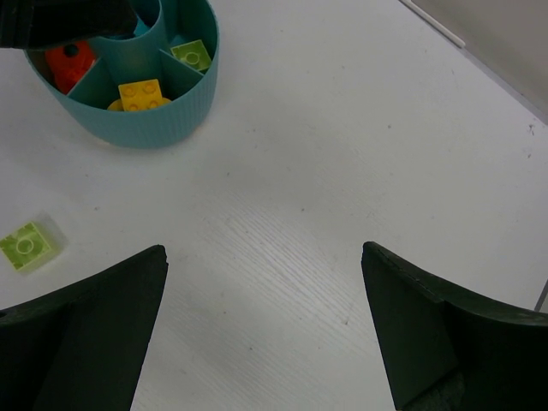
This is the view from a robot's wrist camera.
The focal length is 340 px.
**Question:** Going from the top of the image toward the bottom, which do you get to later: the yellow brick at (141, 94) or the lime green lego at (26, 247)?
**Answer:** the lime green lego

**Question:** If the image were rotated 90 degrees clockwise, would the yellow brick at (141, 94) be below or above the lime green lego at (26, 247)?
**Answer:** below

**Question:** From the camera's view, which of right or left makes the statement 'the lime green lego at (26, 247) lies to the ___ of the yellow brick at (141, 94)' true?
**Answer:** left

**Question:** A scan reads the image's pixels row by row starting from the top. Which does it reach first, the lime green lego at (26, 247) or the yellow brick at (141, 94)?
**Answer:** the yellow brick

